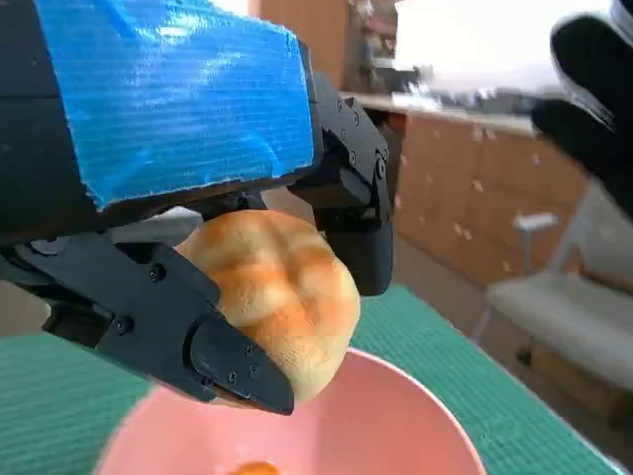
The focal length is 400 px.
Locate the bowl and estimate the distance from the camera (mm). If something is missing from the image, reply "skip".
(396,432), 270 mm
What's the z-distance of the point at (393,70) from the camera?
About 2976 mm from the camera.
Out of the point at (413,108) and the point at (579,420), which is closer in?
That's the point at (579,420).
